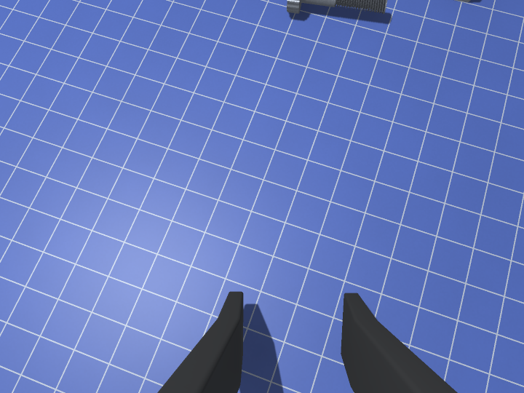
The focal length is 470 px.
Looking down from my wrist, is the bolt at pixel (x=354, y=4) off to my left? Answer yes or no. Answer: No.
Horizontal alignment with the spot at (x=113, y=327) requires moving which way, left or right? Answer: The spot at (x=113, y=327) is positioned to the gripper's left.
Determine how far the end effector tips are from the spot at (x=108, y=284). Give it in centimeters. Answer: Right now, the spot at (x=108, y=284) is 6.5 cm from the gripper tips.
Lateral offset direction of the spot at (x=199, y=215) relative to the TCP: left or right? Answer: Relative to the end effector, the spot at (x=199, y=215) falls on the left.
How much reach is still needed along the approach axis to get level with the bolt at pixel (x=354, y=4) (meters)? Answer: The axial distance from the jaws to the bolt at pixel (x=354, y=4) is 0.064 m.
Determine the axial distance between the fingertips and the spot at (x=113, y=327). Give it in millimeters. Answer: Only counting the approach direction, the spot at (x=113, y=327) is forward of the fingertip plane by 7 mm.
